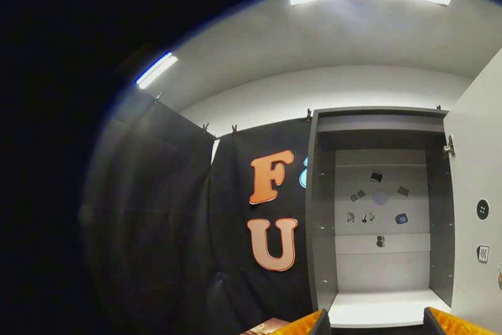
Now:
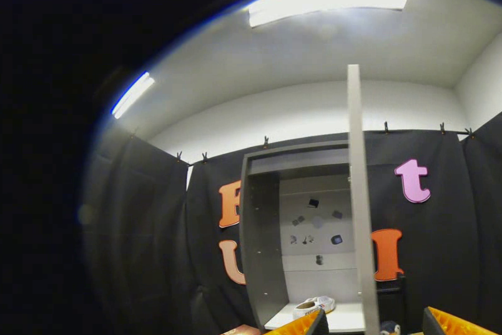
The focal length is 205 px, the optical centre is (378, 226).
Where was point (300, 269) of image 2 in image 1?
[356, 252]
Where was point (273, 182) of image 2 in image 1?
[331, 151]
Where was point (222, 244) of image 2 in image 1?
[251, 223]
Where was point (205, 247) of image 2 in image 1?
[229, 227]
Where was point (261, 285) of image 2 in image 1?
[323, 269]
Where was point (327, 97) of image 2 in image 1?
[374, 78]
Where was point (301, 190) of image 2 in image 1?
[361, 162]
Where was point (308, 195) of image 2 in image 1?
[370, 168]
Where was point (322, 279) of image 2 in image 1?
[383, 264]
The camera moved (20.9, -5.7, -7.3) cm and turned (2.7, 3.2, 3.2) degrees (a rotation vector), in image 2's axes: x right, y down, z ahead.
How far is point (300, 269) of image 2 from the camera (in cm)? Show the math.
Match in image 1: (356, 252)
Lens distortion: too large to triangulate
Depth by eye ≈ 76.4 cm
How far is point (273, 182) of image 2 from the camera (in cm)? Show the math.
Match in image 1: (331, 151)
Lens distortion: too large to triangulate
Depth by eye ≈ 73.0 cm
